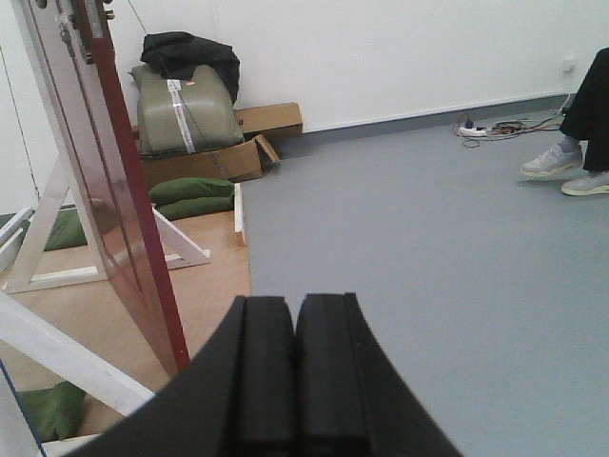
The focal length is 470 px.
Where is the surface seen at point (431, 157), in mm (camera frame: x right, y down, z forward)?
(865, -318, 2981)

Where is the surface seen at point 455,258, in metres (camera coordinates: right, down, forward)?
(0.637, 0.199, 1.874)

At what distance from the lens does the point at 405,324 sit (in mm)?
1537

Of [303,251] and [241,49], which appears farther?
[241,49]

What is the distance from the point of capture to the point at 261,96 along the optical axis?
336.0cm

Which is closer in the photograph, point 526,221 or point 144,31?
point 526,221

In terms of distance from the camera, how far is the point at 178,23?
3096 millimetres

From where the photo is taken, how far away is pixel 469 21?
10.918 ft

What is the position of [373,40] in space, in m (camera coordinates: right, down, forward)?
(0.551, -1.166, 3.298)

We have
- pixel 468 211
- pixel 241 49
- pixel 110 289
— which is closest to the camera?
pixel 110 289

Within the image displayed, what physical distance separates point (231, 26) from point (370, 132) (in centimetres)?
125.3

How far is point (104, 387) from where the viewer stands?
3.634ft

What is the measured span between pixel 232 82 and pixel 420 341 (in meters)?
2.217

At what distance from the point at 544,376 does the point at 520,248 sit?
2.351 ft

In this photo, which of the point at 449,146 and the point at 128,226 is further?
the point at 449,146

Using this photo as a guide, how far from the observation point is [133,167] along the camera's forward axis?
1.051 meters

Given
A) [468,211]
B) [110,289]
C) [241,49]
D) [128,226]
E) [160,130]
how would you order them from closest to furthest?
[128,226], [110,289], [468,211], [160,130], [241,49]

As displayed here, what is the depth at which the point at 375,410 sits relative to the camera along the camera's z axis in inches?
3.36

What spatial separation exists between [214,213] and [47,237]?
0.826 m

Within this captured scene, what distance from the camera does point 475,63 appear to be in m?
3.461

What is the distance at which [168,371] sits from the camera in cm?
137.7

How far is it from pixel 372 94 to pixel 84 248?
7.279ft

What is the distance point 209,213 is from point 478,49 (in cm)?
230.7
